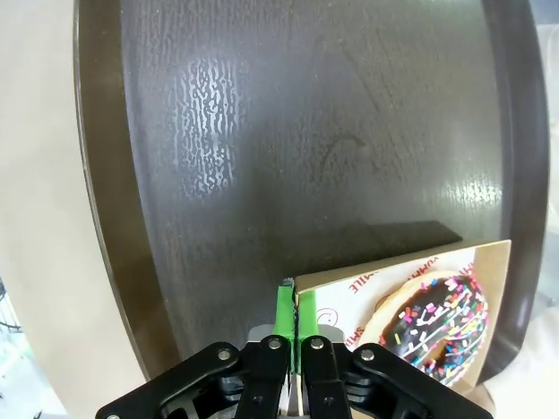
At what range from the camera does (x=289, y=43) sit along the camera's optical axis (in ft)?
1.13

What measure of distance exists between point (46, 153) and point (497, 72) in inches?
25.80

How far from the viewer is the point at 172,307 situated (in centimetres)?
39.2

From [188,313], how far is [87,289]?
14.4 cm

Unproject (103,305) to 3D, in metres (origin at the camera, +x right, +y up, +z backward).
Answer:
(-0.238, -0.129, -0.381)

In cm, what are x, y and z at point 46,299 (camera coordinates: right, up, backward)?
(-33.3, -12.6, -36.5)

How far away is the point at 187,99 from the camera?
0.34 meters

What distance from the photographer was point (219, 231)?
14.99 inches

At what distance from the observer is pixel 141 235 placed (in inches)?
14.41

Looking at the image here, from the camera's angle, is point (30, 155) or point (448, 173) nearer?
point (30, 155)

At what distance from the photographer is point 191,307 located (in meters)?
0.40

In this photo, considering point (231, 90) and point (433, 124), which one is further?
point (433, 124)

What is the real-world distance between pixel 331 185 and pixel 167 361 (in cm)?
32.7

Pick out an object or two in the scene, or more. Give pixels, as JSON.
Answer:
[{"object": "liner", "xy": [353, 286]}]

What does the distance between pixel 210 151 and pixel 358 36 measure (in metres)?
0.23

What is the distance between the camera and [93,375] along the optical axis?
0.40m

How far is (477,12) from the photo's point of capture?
14.63 inches
